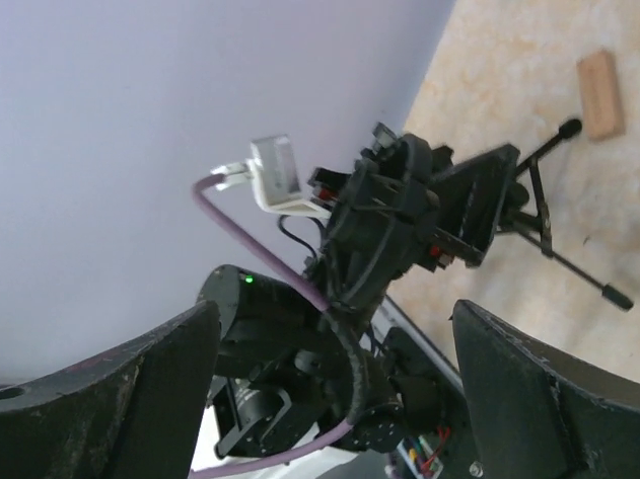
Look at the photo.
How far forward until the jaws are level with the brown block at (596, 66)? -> 11.0 inches
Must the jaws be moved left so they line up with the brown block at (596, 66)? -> Nope
